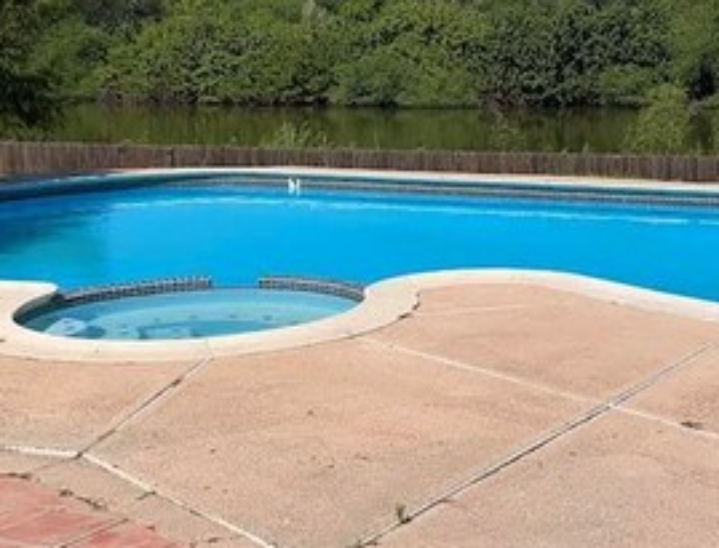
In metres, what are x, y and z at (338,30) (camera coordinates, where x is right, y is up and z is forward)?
(-0.88, 10.41, 51.87)

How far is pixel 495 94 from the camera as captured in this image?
47697 mm

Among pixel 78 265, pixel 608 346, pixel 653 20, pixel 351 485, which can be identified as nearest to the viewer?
pixel 351 485

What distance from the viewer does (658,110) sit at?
69.5 feet

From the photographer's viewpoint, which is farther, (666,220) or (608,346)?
(666,220)

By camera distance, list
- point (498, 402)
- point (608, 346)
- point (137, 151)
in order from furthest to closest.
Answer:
point (137, 151) → point (608, 346) → point (498, 402)

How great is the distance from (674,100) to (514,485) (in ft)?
60.5

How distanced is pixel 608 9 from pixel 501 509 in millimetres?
44921

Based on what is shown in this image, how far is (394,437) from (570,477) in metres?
0.86

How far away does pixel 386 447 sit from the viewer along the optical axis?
5.00 meters

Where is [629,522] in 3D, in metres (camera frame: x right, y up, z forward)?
(0.92, -0.84, 4.10)

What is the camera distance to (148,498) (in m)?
4.47

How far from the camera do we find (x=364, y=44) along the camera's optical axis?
50990 mm

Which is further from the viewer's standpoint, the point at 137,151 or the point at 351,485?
the point at 137,151

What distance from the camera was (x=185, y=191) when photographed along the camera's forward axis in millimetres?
17654

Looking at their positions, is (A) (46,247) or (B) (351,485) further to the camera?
(A) (46,247)

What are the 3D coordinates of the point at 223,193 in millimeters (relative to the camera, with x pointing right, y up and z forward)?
(-1925, 1155, 17577)

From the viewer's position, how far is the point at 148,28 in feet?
181

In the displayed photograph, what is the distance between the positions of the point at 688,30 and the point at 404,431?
42.3 metres

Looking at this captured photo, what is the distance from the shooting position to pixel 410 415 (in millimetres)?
5431

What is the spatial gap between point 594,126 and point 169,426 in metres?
32.4

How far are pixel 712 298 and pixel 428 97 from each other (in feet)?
126

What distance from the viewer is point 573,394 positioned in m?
5.70
